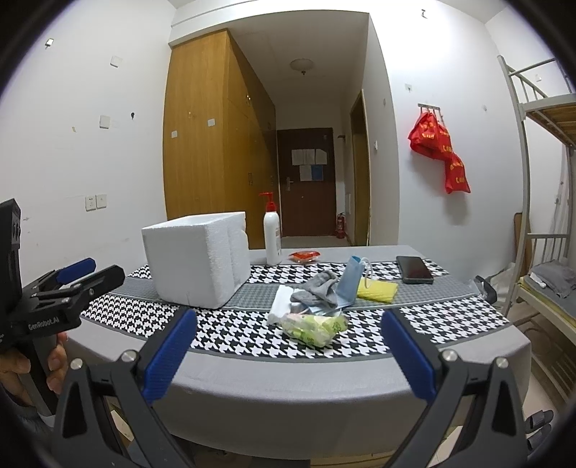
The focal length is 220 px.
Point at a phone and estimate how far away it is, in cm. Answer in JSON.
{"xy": [414, 272], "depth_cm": 46.8}
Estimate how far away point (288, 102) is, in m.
3.559
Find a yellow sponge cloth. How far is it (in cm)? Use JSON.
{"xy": [378, 291], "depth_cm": 39.5}
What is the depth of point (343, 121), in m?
3.253
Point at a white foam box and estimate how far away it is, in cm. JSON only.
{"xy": [198, 259], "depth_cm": 36.5}
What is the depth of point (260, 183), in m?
2.724
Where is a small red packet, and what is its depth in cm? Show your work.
Pixel: (305, 255)
Edges: (288, 257), (318, 257)
Size in pixels = 318 - 288 = 30 px
True size ≈ 8.9 cm
Depth = focal length · true size / size in pixels = 220 · 8.9 / 30 = 65.3 cm
